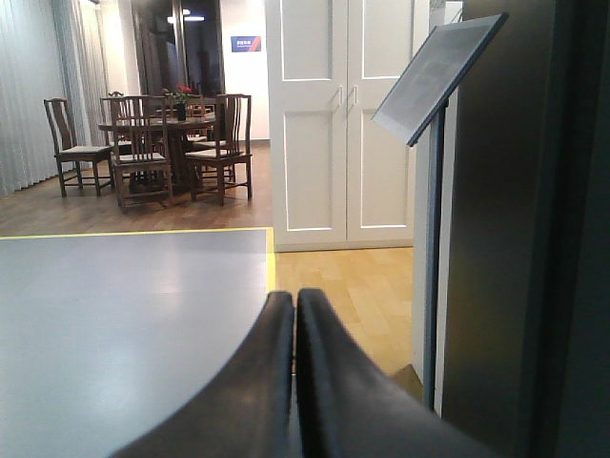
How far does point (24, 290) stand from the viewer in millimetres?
2689

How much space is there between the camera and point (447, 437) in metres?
0.06

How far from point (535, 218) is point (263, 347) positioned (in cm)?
29.6

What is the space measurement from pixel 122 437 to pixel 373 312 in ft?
4.05

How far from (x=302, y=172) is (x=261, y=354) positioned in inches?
118.91

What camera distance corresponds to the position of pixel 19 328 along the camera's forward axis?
2245mm

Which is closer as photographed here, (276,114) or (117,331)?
(117,331)

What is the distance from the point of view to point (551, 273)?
1.050 ft

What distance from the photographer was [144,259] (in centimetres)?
310.1

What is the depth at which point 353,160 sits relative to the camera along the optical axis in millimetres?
3064

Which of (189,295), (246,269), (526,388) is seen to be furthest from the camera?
(246,269)

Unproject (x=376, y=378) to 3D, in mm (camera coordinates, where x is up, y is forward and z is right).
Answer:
(-29, 80, 14)

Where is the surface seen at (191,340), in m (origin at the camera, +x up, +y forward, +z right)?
(-0.581, 2.070, -0.452)

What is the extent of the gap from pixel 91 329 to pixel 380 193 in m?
1.89

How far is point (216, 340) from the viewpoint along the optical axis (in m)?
2.06

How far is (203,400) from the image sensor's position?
7.1cm

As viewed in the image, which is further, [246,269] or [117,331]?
[246,269]

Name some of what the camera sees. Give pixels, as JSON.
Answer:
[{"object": "dark panel", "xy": [515, 230]}, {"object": "sign stand", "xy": [434, 219]}]
